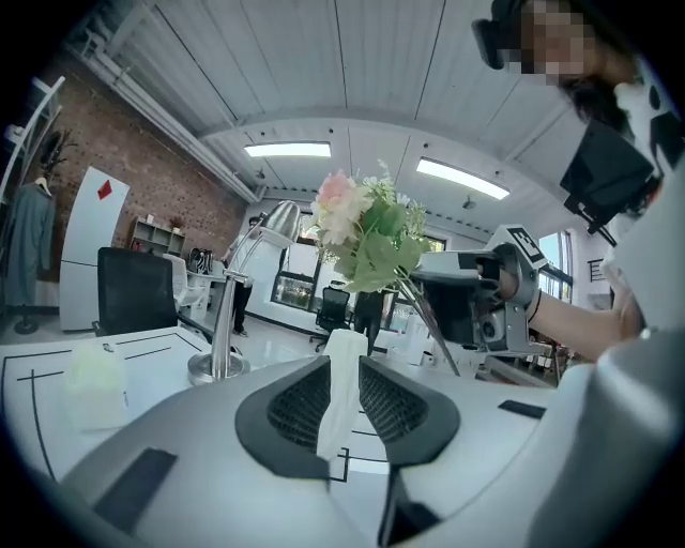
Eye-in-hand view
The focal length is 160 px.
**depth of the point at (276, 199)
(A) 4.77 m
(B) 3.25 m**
B

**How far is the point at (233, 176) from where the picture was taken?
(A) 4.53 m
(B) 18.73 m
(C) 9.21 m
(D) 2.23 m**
D

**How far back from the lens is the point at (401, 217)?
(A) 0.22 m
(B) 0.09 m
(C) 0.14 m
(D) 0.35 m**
C

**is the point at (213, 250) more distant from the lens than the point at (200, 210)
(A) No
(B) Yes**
B

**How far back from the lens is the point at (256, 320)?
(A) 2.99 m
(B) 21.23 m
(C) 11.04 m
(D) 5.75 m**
A

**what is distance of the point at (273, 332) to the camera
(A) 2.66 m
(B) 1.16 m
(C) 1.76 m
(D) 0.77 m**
A

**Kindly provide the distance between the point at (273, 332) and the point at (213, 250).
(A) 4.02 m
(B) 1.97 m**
B

